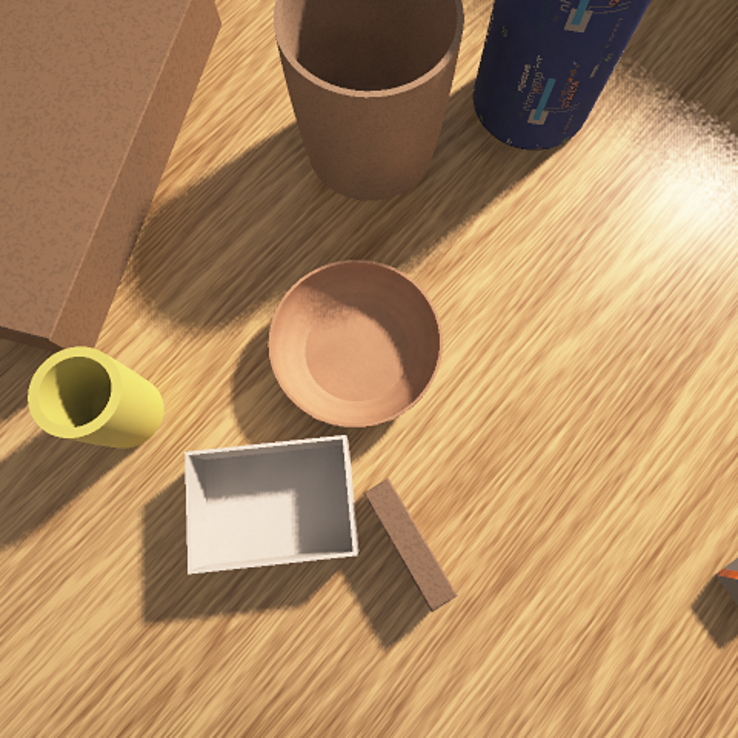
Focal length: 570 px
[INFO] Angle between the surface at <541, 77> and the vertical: 0 degrees
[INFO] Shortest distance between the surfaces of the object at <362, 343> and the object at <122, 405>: 58 millimetres
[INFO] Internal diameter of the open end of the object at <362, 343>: 80 millimetres
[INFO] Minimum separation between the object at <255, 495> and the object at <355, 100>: 130 millimetres
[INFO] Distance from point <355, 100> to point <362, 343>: 112 millimetres
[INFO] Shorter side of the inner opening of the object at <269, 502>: 49 millimetres
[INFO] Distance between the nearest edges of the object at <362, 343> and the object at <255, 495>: 4 millimetres
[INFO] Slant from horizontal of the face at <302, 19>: 89 degrees
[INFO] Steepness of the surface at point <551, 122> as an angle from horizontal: 90 degrees
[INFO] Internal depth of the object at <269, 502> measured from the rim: 25 millimetres
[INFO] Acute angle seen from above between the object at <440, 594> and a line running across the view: 59 degrees
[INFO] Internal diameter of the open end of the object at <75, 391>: 30 millimetres
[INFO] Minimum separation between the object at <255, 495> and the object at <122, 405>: 26 millimetres
